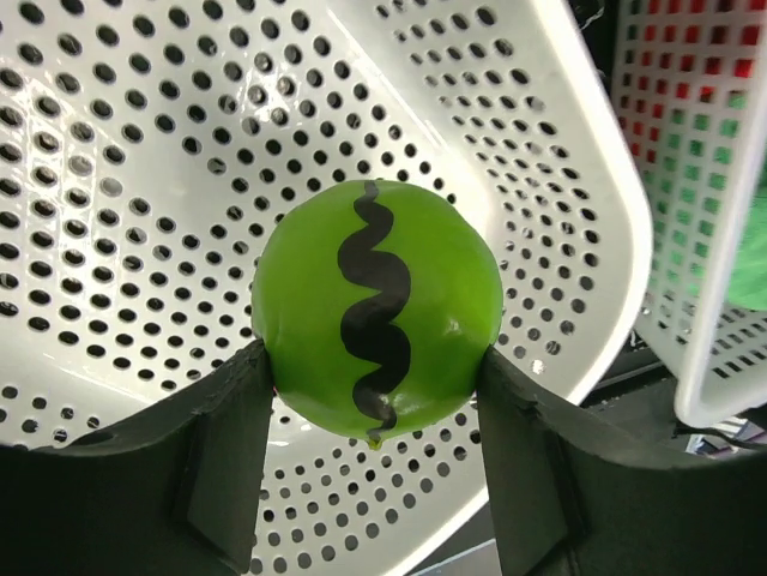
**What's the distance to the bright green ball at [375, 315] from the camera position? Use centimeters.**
12.0 cm.

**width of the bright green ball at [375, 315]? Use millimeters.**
70 mm.

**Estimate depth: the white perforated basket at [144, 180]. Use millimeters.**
181 mm.

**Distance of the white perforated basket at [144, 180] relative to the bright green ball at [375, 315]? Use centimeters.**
12.1 cm.

